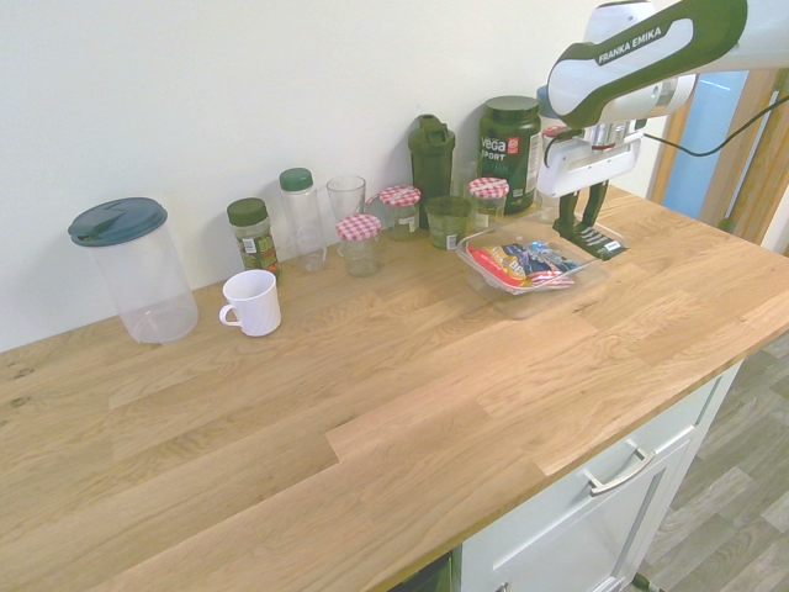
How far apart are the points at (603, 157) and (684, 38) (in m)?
0.320
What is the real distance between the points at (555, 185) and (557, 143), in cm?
6.0
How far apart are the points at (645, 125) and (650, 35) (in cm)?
30.2
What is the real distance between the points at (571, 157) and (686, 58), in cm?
27.0
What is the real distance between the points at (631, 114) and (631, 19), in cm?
12.5
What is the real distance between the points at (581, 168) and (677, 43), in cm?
29.3
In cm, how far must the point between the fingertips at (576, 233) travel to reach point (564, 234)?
3.0
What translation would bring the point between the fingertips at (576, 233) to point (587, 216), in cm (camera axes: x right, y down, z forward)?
1.6, -2.9, -0.8
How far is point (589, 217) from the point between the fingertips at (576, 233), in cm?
3.4
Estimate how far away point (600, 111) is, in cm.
57.4
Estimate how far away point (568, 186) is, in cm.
74.7
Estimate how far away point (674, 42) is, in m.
0.452
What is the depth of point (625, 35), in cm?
50.0
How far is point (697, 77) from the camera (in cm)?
57.9
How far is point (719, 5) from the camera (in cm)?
41.1
